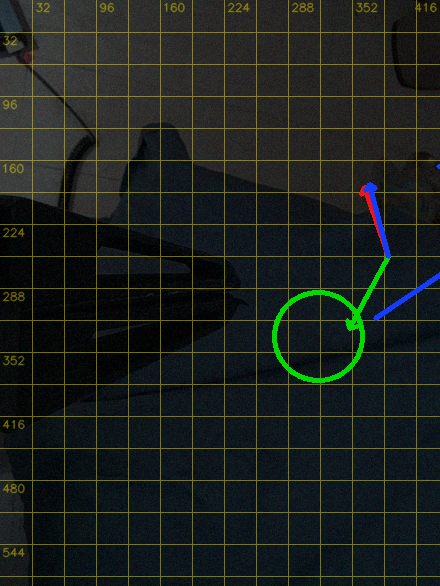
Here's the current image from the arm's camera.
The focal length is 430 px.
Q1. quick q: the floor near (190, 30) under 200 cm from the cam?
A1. Yes

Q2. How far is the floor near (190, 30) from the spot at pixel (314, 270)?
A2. Approx. 76.0 cm

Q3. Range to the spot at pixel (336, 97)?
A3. Approx. 94.4 cm

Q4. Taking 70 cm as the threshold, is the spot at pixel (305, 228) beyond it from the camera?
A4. No

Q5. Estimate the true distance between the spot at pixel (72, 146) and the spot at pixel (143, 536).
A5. Approx. 70.7 cm

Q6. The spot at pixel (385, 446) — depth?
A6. Approx. 30.6 cm

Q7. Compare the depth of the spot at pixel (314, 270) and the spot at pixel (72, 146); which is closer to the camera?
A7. The spot at pixel (314, 270)

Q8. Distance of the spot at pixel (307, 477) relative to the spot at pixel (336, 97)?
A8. Approx. 88.6 cm

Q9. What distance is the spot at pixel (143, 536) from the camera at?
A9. Approx. 31.9 cm

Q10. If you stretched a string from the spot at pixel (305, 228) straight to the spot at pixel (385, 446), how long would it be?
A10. Approx. 16.4 cm

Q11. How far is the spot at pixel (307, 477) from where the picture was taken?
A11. Approx. 30.5 cm

